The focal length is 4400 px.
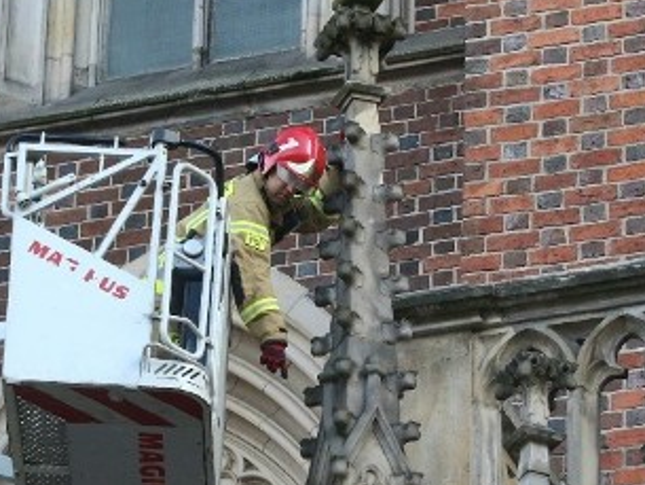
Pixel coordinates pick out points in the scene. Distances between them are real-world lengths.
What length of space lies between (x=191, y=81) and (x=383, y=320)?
5.60m

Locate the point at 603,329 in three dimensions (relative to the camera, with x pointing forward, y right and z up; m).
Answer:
(12.46, 0.80, -0.25)

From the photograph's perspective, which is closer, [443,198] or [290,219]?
[290,219]

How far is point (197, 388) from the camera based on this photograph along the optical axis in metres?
12.9

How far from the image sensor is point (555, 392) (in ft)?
39.5

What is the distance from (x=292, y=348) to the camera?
16.8 meters

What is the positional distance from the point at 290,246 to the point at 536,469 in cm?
533

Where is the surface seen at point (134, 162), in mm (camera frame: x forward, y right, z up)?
(13910, -595, 254)

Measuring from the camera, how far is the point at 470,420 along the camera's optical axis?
12528mm

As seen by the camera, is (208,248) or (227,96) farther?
(227,96)

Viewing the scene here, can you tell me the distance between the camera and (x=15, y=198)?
1386cm

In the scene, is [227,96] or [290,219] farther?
[227,96]

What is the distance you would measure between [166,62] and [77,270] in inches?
187

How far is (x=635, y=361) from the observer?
14.6 metres

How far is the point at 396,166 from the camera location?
1687cm

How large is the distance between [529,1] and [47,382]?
11.8ft

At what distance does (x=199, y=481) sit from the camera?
1310 centimetres

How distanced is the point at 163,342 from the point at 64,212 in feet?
14.8

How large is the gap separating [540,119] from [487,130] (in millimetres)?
202

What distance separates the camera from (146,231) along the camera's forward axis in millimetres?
17113

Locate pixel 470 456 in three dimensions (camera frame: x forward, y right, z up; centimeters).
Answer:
(1245, 42, -60)
